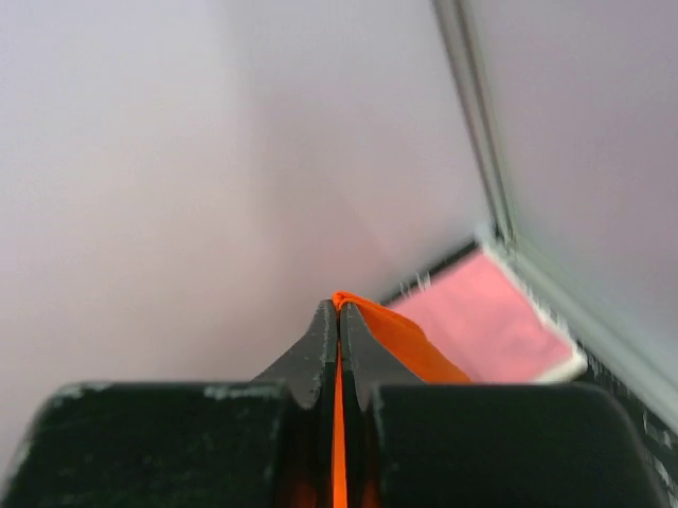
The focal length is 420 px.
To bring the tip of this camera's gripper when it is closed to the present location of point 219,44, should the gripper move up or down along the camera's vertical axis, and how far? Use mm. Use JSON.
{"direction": "up", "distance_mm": 213}

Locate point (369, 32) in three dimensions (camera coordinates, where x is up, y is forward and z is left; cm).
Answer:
(23.2, 42.2, -2.7)

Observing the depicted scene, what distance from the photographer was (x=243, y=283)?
57.5cm

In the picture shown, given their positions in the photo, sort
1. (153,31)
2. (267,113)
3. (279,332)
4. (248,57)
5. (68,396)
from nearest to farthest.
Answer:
1. (68,396)
2. (153,31)
3. (248,57)
4. (267,113)
5. (279,332)

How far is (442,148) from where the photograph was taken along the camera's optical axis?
0.571 meters

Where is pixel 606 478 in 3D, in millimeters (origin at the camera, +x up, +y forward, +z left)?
(-16, 30, -19)

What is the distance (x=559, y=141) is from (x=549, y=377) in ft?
0.951

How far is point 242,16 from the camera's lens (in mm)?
366

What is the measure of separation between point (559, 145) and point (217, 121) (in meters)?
0.360

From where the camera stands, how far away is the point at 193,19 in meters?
0.352

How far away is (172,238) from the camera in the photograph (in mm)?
481

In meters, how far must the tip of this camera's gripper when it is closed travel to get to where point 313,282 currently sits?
0.488

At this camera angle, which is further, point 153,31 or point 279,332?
point 279,332

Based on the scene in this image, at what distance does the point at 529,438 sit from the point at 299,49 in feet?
1.432

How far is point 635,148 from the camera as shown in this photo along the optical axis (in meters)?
0.350

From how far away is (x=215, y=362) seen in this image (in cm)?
66.2

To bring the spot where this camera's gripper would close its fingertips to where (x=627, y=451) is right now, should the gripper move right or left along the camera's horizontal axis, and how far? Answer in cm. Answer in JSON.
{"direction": "right", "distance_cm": 2.3}

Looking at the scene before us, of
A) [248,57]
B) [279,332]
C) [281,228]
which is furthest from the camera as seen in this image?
[279,332]

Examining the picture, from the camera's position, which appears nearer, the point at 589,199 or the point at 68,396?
the point at 68,396

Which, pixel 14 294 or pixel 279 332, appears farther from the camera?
pixel 279 332

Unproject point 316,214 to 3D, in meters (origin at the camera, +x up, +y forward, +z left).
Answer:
(0.059, 0.551, 0.036)

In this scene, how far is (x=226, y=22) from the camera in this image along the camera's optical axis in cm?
36.4

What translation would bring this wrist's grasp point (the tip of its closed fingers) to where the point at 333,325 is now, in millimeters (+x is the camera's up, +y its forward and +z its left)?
(0, -29, 1)

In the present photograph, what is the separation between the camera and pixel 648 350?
0.534 metres

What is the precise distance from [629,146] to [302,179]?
334 mm

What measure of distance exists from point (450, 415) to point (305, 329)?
68.7 centimetres

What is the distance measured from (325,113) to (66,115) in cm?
24.8
